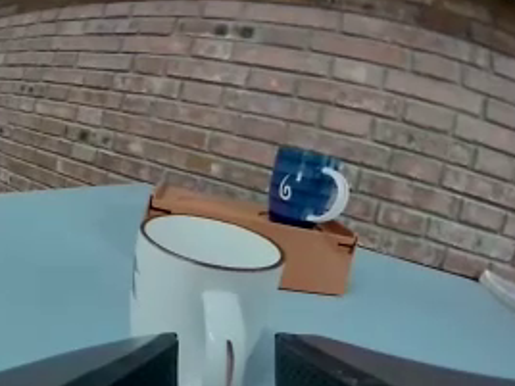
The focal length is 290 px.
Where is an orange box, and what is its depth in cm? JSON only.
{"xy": [318, 262], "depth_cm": 31.6}
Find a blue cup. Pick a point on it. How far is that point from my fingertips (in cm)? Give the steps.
Where the fingertips would meet: at (244, 334), depth: about 11.0 cm
Blue cup: at (306, 183), depth: about 30.7 cm
Ahead = object depth - fingertip depth = 30.7 - 11.0 = 19.7 cm
Right of the fingertips: about 8.1 cm
Down from the fingertips: about -7.3 cm
Straight-line distance = sqrt(ahead^2 + right^2 + down^2) = sqrt(19.7^2 + 8.1^2 + (-7.3)^2) = 22.5 cm
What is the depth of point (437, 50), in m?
0.518
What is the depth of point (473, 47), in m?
0.487
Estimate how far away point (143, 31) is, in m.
0.749
